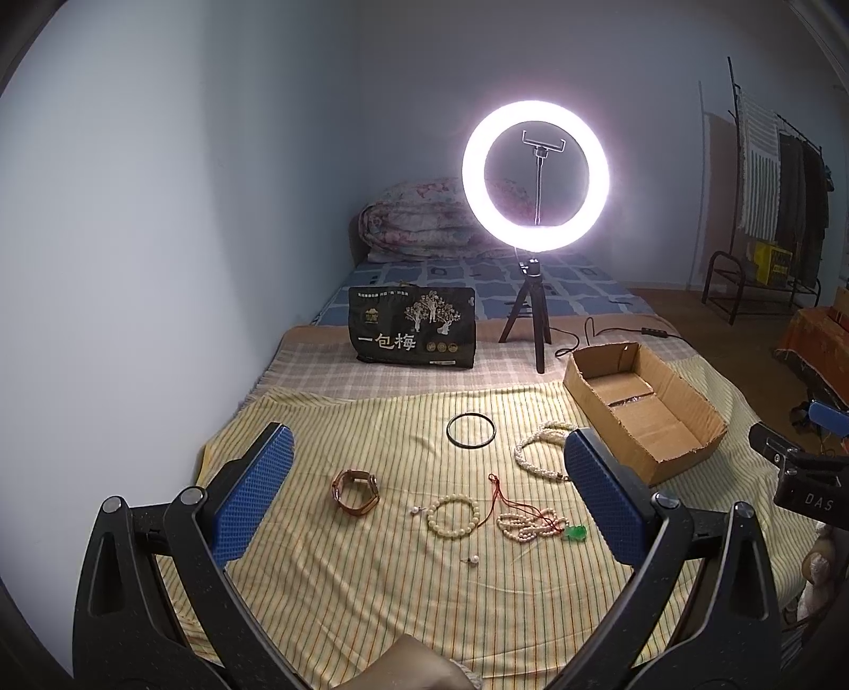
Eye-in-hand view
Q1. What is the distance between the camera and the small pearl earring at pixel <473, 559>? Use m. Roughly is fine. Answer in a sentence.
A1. From the lens, the small pearl earring at pixel <473, 559> is about 0.28 metres away.

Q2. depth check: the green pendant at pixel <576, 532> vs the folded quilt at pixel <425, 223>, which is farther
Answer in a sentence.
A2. Ranking the green pendant at pixel <576, 532> and the folded quilt at pixel <425, 223> by depth, the farther comes out as the folded quilt.

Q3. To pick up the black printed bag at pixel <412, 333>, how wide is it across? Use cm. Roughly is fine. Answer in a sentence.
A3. The black printed bag at pixel <412, 333> is roughly 15 centimetres across.

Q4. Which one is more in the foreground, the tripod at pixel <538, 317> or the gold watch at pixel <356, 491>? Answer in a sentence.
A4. When the tripod at pixel <538, 317> and the gold watch at pixel <356, 491> are compared by distance to the camera, the closer is the gold watch.

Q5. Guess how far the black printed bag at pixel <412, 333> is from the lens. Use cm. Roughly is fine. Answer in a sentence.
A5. The distance from the camera to the black printed bag at pixel <412, 333> is 60 centimetres.

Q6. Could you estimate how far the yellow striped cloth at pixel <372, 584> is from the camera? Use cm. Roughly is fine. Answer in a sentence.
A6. The estimated depth of the yellow striped cloth at pixel <372, 584> from the camera is 26 centimetres.

